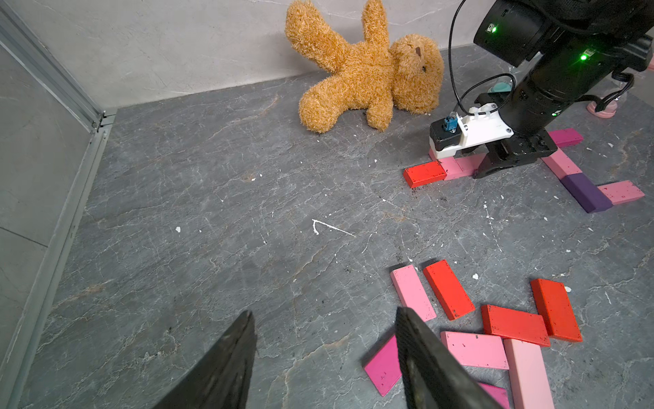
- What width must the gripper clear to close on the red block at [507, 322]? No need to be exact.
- 3 centimetres
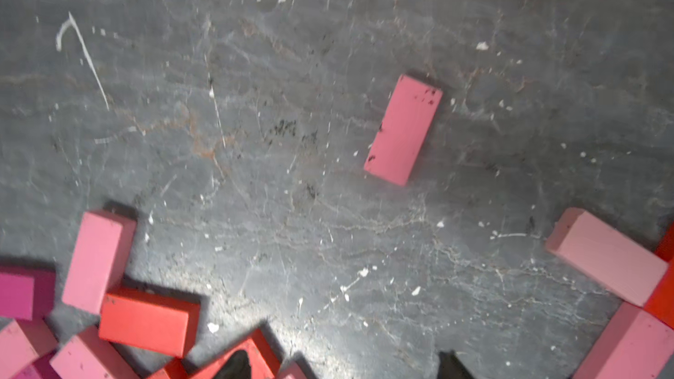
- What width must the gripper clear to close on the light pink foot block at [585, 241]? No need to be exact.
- 3 centimetres
